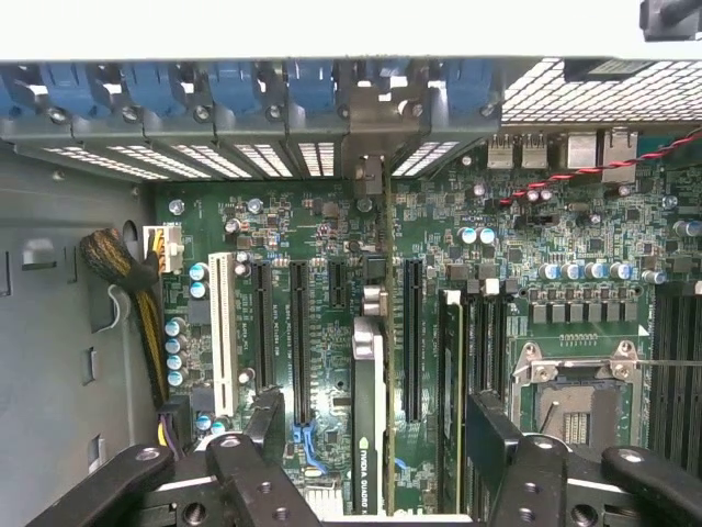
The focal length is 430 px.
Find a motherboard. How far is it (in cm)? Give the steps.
Location: (528, 296)
Edge pixels: (166, 331), (683, 331)
Apparent size = 683 - 166 = 517 px
Physical size: about 28.9 cm
Distance = focal length * physical size / apparent size = 430 * 28.9 / 517 = 24.0 cm
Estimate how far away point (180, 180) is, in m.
0.227
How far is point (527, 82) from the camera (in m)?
0.146
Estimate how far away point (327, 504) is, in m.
0.246
